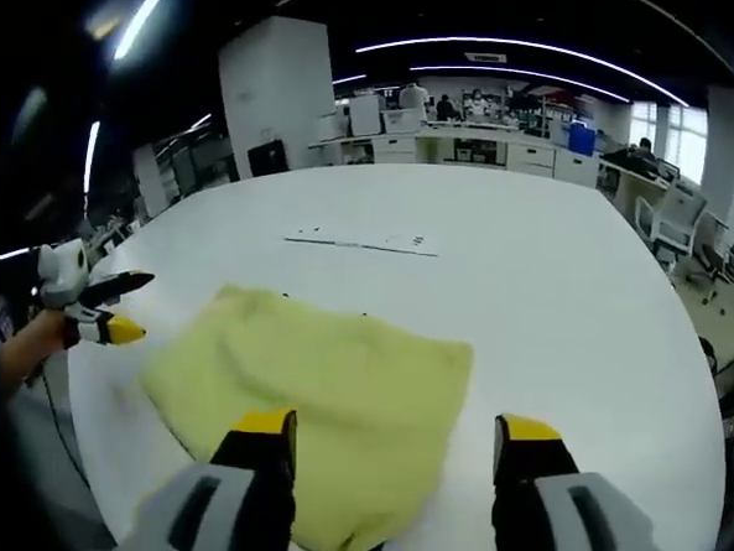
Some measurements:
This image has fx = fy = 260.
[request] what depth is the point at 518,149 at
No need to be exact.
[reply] About 1624 millimeters
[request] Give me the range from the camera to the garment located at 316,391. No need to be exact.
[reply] About 207 millimeters
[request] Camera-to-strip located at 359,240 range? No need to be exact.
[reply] About 435 millimeters
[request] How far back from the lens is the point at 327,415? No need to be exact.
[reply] About 187 millimeters
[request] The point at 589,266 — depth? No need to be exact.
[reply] About 296 millimeters
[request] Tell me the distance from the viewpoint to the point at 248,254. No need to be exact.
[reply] About 468 millimeters
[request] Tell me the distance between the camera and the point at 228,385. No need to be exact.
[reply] About 222 millimeters
